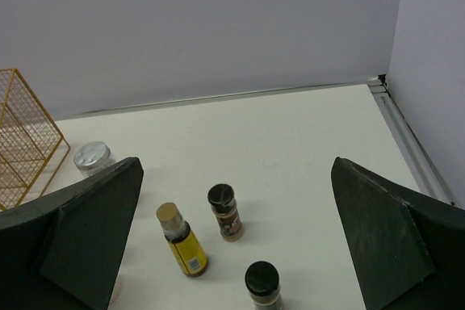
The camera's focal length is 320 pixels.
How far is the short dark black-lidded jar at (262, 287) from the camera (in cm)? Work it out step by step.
Physical span ≈ 3.6 cm
Opposite edges: (248, 289), (280, 286)
Span in the image = √((280 - 248)² + (289 - 286)²) = 32 px
Depth = focal length · physical span / span in the image = 320 · 3.6 / 32 = 36.0 cm
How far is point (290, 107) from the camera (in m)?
0.757
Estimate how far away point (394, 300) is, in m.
0.089
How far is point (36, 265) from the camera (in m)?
0.072
